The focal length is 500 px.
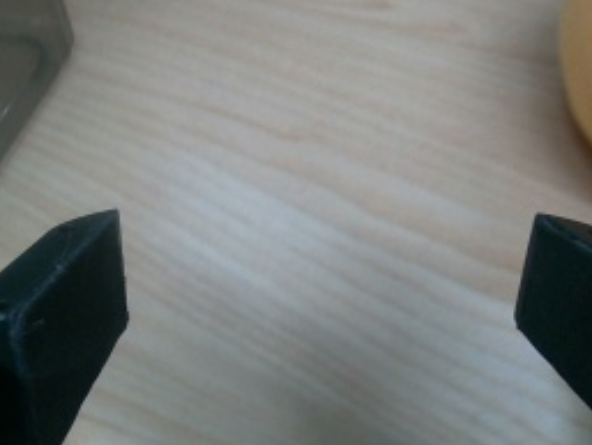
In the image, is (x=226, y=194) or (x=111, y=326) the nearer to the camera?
(x=111, y=326)

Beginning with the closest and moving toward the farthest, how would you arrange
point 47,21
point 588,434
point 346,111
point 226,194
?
point 588,434
point 226,194
point 346,111
point 47,21

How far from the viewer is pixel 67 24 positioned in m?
0.23

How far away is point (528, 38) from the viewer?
233 mm

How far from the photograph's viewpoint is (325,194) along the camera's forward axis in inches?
7.41

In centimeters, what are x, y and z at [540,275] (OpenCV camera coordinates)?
(4.2, 0.9, 8.7)

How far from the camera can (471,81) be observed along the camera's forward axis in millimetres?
218

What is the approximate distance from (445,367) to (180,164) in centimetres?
11.9

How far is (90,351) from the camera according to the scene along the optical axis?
0.08m

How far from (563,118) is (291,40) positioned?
12.1 cm

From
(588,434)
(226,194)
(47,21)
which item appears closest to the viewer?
(588,434)

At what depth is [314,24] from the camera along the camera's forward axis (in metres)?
0.24

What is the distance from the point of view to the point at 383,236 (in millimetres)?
180

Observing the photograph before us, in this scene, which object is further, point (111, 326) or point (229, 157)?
point (229, 157)

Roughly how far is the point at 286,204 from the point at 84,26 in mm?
140

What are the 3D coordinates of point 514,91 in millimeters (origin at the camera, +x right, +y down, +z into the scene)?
(93, -56, 216)

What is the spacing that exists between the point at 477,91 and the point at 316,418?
0.15m

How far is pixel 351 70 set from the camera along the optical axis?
0.22 meters

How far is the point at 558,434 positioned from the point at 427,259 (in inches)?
2.51

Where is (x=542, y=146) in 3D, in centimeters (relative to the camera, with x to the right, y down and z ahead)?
(9.7, -3.0, 20.1)

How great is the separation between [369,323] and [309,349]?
0.02 meters

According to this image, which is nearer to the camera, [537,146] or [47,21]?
[537,146]

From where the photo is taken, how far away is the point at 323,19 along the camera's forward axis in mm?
238
